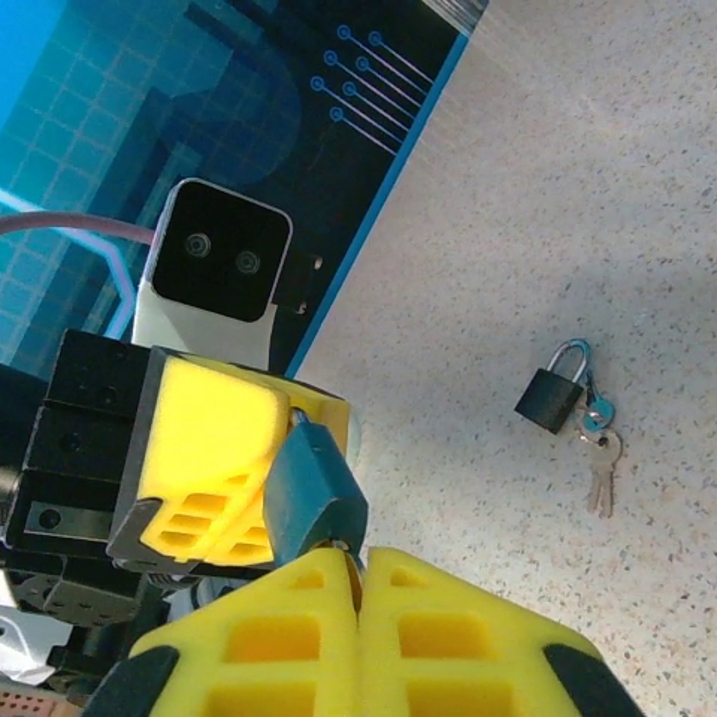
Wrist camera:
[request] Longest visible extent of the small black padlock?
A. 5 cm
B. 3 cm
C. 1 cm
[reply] A. 5 cm
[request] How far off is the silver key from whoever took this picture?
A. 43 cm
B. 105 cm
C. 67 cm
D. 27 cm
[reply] D. 27 cm
